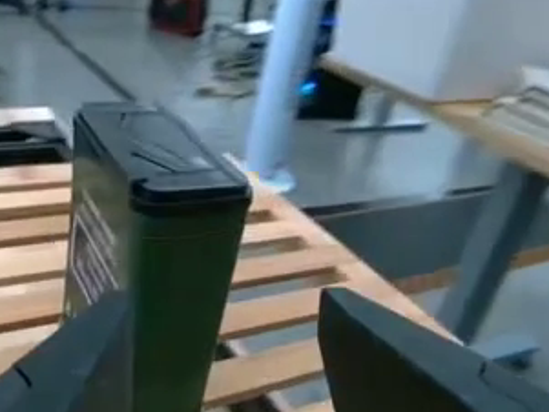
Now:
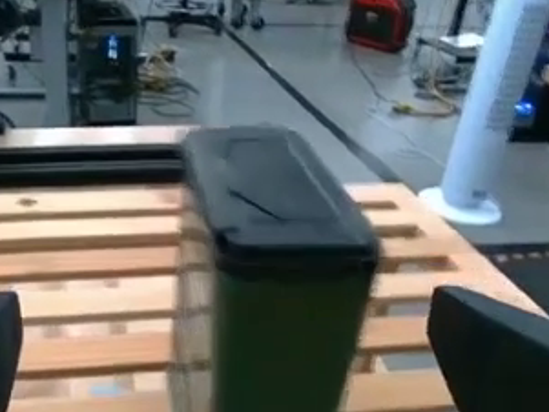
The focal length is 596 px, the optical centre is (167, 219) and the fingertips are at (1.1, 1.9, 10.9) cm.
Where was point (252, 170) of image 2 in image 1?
[144, 136]
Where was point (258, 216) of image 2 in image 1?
[158, 170]
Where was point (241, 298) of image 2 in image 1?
[153, 233]
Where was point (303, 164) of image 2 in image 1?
[181, 131]
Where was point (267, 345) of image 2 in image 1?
[173, 273]
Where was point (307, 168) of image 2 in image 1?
[184, 134]
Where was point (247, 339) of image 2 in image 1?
[160, 269]
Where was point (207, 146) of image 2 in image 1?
[102, 119]
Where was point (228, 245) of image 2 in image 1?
[143, 191]
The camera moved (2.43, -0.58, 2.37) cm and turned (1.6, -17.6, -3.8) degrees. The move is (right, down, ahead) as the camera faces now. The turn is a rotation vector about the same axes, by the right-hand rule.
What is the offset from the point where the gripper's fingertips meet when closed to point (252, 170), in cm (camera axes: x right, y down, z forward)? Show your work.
Match in image 1: (144, 136)
Lens distortion: small
With the camera's turn undone = (144, 136) rotated by (-1.6, 17.6, 3.8) degrees = (336, 155)
Parallax in x = 336 - 252 = 84 px
Pixels from centre = 336 - 167 = 169 px
Depth = (focal length × move right - pixels from centre × move ahead) / parallax = (596 × 2.43 - 169 × 2.37) / 84 = (1448.28 - 400.53) / 84 = 1047.75 / 84 = 12.5 cm
Right of the camera = (x - centre x) × depth / focal length = (252 - 167) × 12.5 / 596 = 1.8 cm
Down from the camera = (y - centre y) × depth / focal length = (170 - 219) × 12.5 / 596 = -1.0 cm
From the fingertips = (right, down, depth) - fingertips = (1.8, -1.0, 12.5) - (1.1, 1.9, 10.9) = (0.7, -2.9, 1.6) cm
Between the fingers? no
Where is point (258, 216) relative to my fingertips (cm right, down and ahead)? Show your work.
Match in image 1: (158, 170)
Lens distortion: small
With the camera's turn undone = (158, 170) rotated by (-1.6, 17.6, 3.8) degrees = (349, 191)
Parallax in x = 349 - 258 = 91 px
Pixels from centre = 349 - 167 = 182 px
Depth = (focal length × move right - pixels from centre × move ahead) / parallax = (596 × 2.43 - 182 × 2.37) / 91 = (1448.28 - 431.34) / 91 = 1016.94 / 91 = 11.2 cm
Right of the camera = (x - centre x) × depth / focal length = (258 - 167) × 11.2 / 596 = 1.7 cm
Down from the camera = (y - centre y) × depth / focal length = (216 - 219) × 11.2 / 596 = -0.1 cm
From the fingertips = (right, down, depth) - fingertips = (1.7, -0.1, 11.2) - (1.1, 1.9, 10.9) = (0.6, -2.0, 0.3) cm
Between the fingers? maybe
